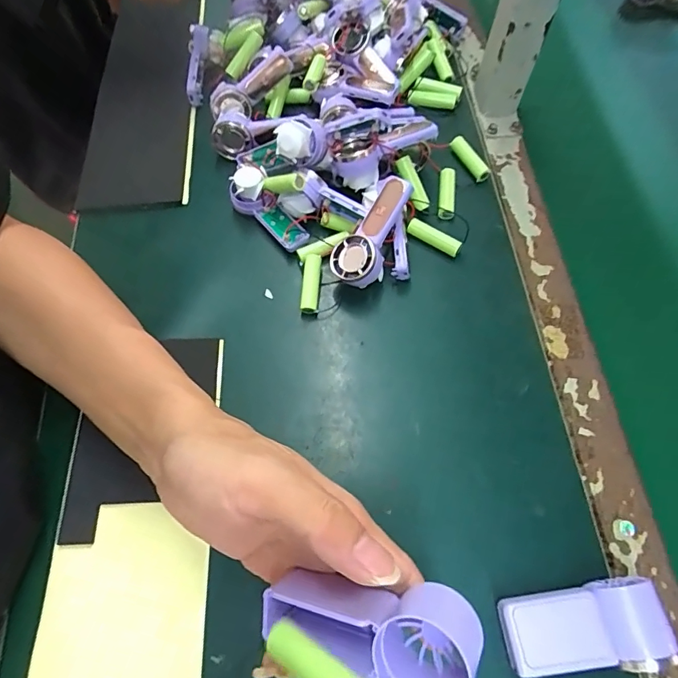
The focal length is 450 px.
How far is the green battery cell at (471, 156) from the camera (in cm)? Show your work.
Endpoints: (453, 138), (486, 179)
Physical size ≈ 5.2 cm
Size in the image = √((486 − 453)² + (179 − 138)²) = 53 px
Distance from the camera = focal length × physical size / size in the image = 450 × 5.2 / 53 = 44.2 cm
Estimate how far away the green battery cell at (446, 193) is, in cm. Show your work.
Endpoints: (447, 167), (445, 220)
Physical size ≈ 4.9 cm
Size in the image = √((447 − 445)² + (220 − 167)²) = 53 px
Distance from the camera = focal length × physical size / size in the image = 450 × 4.9 / 53 = 41.6 cm
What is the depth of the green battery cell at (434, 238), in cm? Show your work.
Endpoints: (408, 224), (459, 251)
Physical size ≈ 5.3 cm
Size in the image = √((459 − 408)² + (251 − 224)²) = 58 px
Distance from the camera = focal length × physical size / size in the image = 450 × 5.3 / 58 = 41.1 cm
